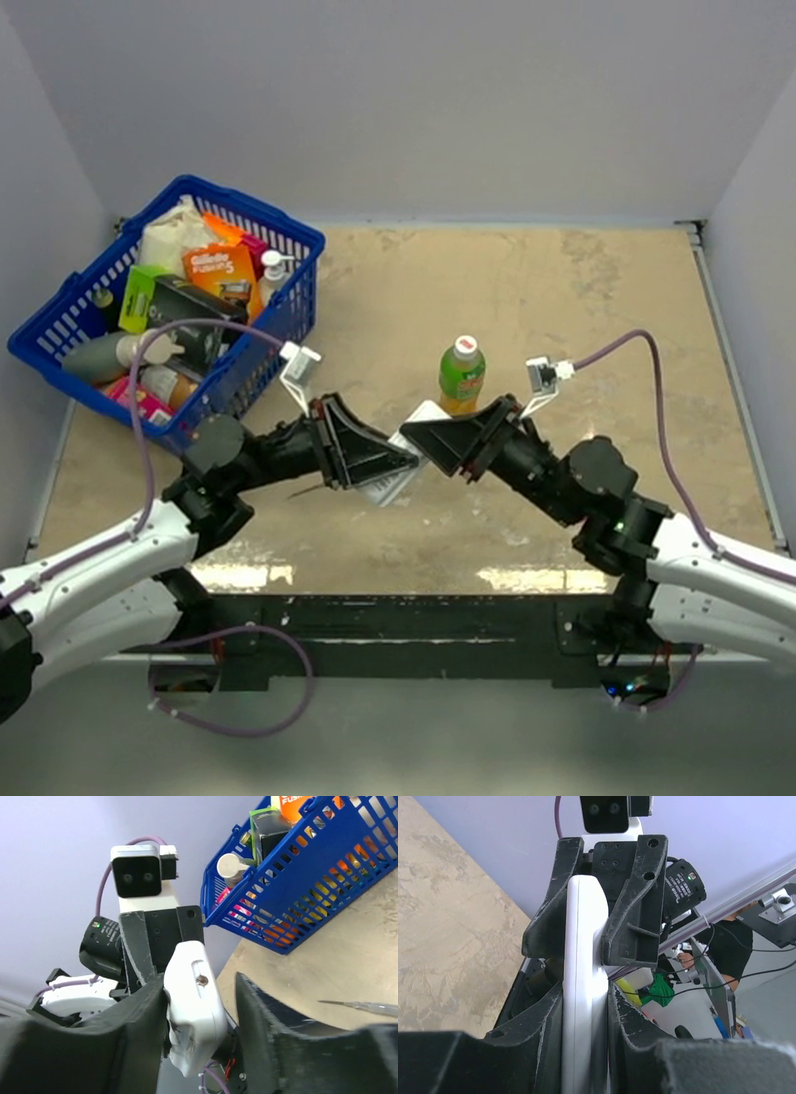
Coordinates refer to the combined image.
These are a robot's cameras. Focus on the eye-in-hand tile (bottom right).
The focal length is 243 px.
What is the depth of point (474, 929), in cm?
49.6
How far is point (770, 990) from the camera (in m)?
2.401
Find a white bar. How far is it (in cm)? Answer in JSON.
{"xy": [583, 939], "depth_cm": 11.5}
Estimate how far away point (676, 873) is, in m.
0.262
